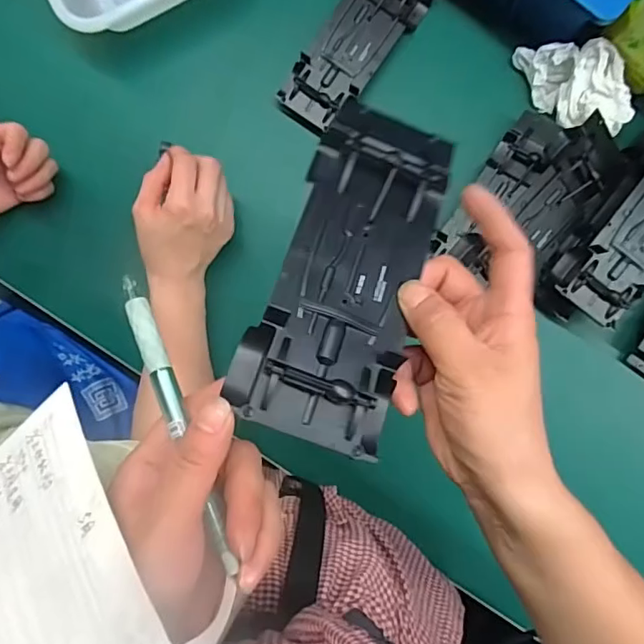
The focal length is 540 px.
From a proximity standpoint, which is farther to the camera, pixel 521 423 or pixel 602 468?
pixel 602 468

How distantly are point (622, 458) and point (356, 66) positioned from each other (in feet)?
1.619

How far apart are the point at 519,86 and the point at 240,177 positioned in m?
0.296

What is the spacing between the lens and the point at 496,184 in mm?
510

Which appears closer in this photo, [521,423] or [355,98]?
[521,423]

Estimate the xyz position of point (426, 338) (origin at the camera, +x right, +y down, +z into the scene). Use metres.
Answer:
(0.049, 0.008, 0.251)

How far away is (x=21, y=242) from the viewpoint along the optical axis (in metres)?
0.580

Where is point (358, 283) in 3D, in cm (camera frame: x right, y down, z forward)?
(1.8, -1.9, 26.9)

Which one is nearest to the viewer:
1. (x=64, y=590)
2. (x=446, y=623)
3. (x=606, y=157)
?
(x=64, y=590)

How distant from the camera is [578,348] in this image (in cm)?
54.5

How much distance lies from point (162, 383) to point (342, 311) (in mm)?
91

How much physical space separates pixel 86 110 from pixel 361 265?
45.7cm

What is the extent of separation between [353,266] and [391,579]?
0.850ft

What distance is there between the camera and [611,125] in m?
0.486

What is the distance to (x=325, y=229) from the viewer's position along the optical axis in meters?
0.273

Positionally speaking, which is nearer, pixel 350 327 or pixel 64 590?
pixel 64 590

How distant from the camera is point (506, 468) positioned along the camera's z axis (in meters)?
0.247

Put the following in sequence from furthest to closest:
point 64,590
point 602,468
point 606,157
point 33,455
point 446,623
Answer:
point 602,468, point 606,157, point 446,623, point 33,455, point 64,590

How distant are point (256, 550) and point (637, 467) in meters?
0.510

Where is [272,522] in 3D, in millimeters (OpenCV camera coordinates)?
(-22, 88, 237)

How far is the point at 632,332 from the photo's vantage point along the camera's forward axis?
52.9 cm

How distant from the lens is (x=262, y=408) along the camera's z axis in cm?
23.6

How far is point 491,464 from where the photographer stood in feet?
0.808
